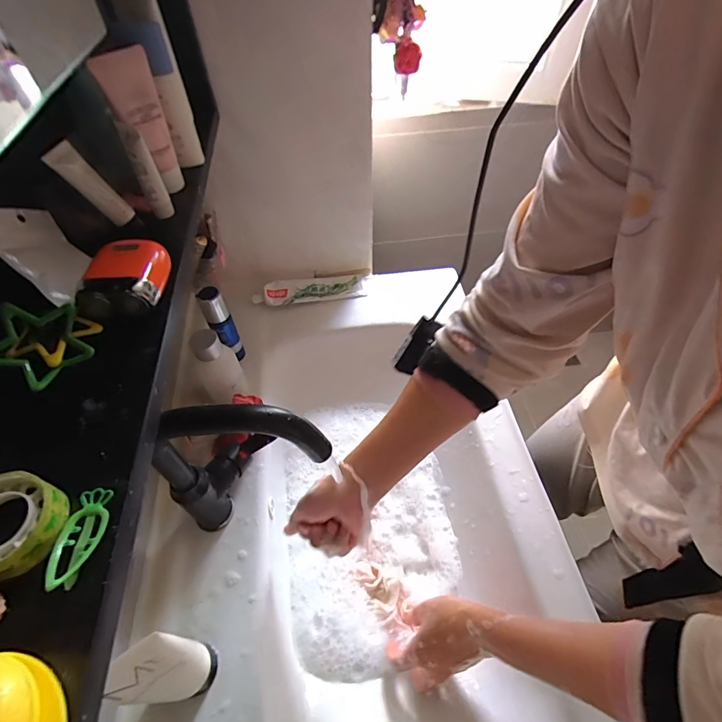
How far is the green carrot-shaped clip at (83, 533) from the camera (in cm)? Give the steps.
Edges: (106, 489), (49, 592)
Real span: about 5.4 cm
Span in the image = sqrt((106 - 49)^2 + (592 - 489)^2) = 118 px
Focal length: about 400 px
Depth = focal length * real span / span in the image = 400 * 5.4 / 118 = 18.3 cm
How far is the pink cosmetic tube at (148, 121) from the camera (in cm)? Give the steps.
Edges: (111, 51), (181, 191)
Real span: about 13.2 cm
Span in the image = sqrt((181 - 111)^2 + (191 - 51)^2) = 157 px
Depth = focal length * real span / span in the image = 400 * 13.2 / 157 = 33.6 cm
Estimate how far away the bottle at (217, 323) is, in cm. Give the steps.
Edges: (205, 286), (241, 361)
Real span: about 12.2 cm
Span in the image = sqrt((241 - 205)^2 + (361 - 286)^2) = 83 px
Depth = focal length * real span / span in the image = 400 * 12.2 / 83 = 58.8 cm
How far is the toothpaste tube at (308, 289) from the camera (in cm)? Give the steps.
Edges: (253, 297), (363, 286)
Real span: about 20.1 cm
Span in the image = sqrt((363 - 253)^2 + (297 - 286)^2) = 111 px
Depth = focal length * real span / span in the image = 400 * 20.1 / 111 = 72.4 cm
